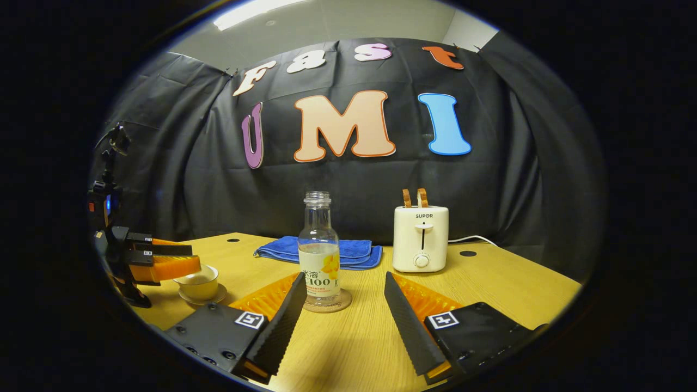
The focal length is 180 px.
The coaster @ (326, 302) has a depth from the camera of 23cm.
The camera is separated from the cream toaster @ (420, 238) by 33cm.
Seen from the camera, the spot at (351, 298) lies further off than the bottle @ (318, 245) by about 3cm.
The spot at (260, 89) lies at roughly 68cm from the camera.
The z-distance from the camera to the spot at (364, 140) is 57cm.
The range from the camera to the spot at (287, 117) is 64cm.
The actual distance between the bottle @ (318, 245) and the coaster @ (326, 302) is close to 11cm.
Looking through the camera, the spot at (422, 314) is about 8cm away.
